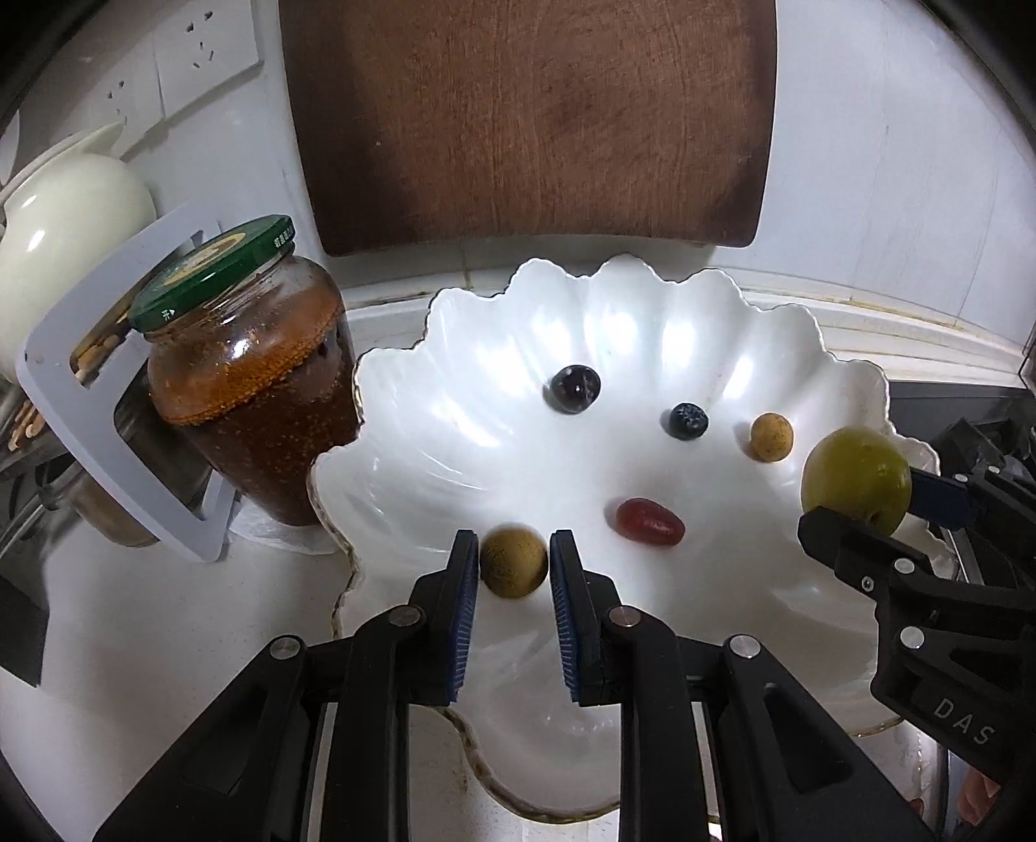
(1) In a horizontally mirrored copy of this shot, the blueberry sits on which side of the small tan round fruit at pixel (514, 562), left or right? Answer in JSON.
Solution: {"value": "left"}
(2) If this image were projected onto a thin screen and watched from behind the screen, would the small tan round fruit at pixel (514, 562) appear to the right or left of the blueberry? Answer in JSON.
Solution: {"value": "right"}
(3) By the rule that equal-sized things look smaller with distance, which of two equal-sized objects at these positions would seem smallest, the dark grape at pixel (575, 388) or the brown-filled jar? Answer in JSON.
Solution: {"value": "the dark grape"}
(4) Suppose the brown-filled jar leans over sideways onto the red grape at pixel (649, 521). Which side of the brown-filled jar should be propped, left or right, camera's view? Answer in JSON.
Solution: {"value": "right"}
(5) A laser rangefinder at the camera fires one pulse that strikes both the dark grape at pixel (575, 388) and the brown-filled jar. Does the reflection off the dark grape at pixel (575, 388) come back earlier? Answer in JSON.
Solution: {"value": "no"}
(6) Which way should the brown-filled jar slide to reach the nearer side edge of the photo, left or right? Answer in JSON.
Solution: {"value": "left"}
